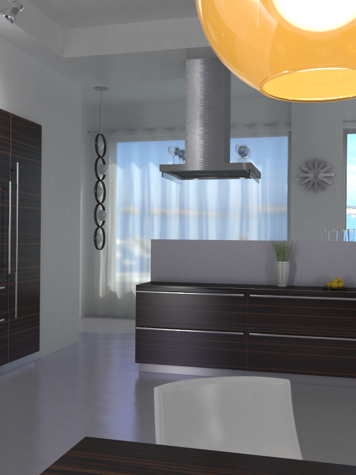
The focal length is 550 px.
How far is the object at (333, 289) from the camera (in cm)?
514.0
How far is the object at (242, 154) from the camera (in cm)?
584.8
